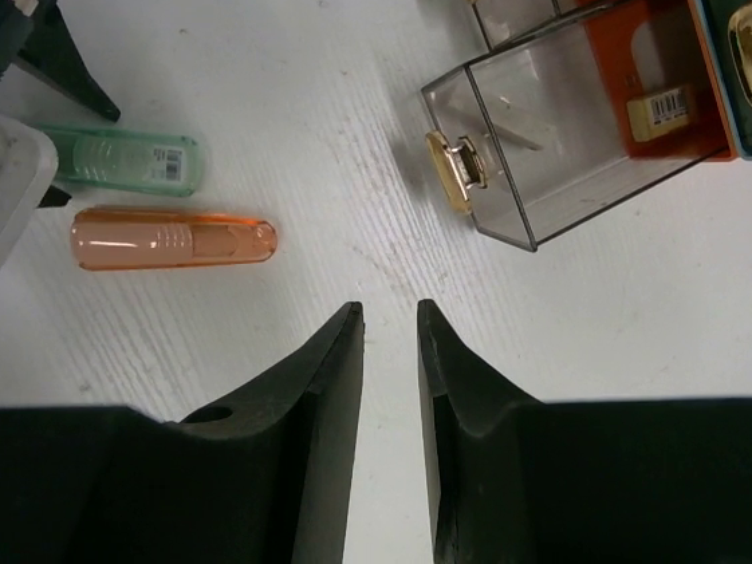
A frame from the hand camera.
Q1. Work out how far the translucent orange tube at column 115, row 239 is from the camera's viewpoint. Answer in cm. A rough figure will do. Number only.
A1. 23

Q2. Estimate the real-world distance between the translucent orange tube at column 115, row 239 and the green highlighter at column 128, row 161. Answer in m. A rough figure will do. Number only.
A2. 0.03

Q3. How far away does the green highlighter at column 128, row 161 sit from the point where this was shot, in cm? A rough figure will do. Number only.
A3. 22

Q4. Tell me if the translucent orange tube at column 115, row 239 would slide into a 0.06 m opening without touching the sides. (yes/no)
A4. yes

